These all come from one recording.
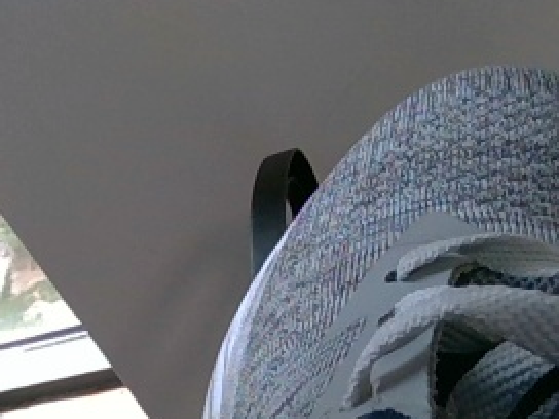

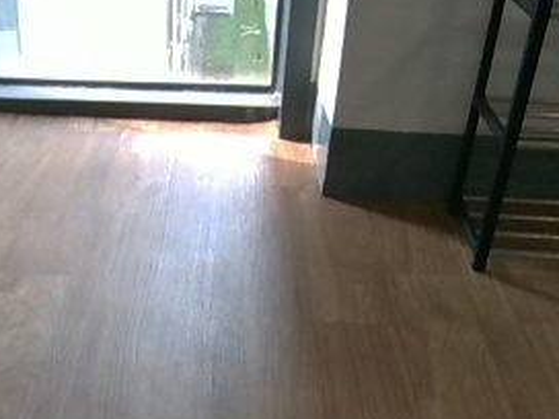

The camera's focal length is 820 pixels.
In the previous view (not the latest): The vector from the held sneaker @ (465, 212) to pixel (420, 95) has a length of 1.5 inches.
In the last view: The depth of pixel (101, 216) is 51.2 inches.
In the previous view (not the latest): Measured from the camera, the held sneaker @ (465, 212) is 5.8 inches away.
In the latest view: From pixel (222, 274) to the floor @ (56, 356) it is 11.3 inches.
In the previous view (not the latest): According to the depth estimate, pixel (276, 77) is 17.4 inches from the camera.
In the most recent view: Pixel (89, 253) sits 46.5 inches from the camera.
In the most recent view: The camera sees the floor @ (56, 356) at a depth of 36.9 inches.
